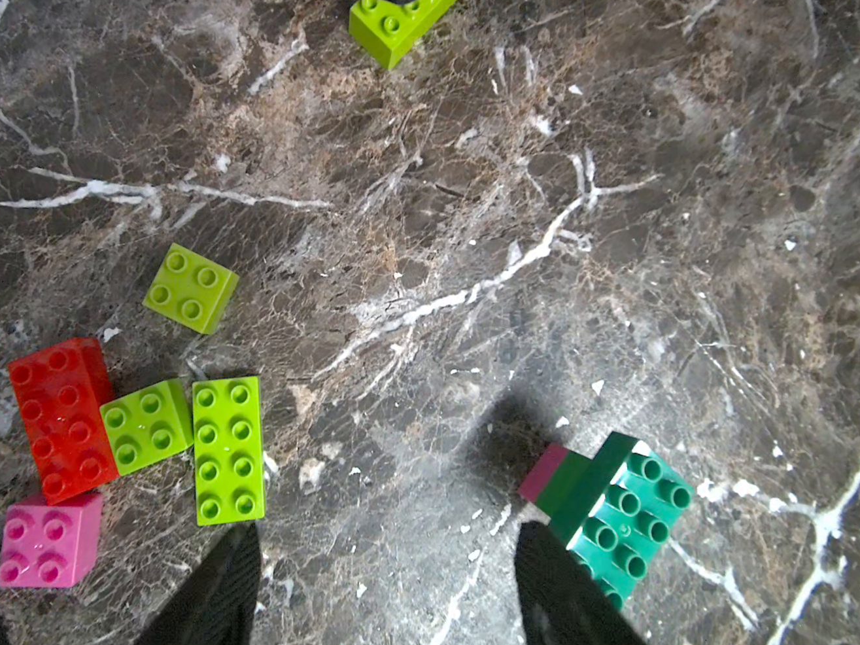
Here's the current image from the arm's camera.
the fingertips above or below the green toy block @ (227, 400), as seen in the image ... below
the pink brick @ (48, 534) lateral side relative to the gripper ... left
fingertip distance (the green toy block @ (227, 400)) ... 144 millimetres
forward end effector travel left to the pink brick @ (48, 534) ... 65 millimetres
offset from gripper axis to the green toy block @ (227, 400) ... left: 75 millimetres, down: 55 millimetres
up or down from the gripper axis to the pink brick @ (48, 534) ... down
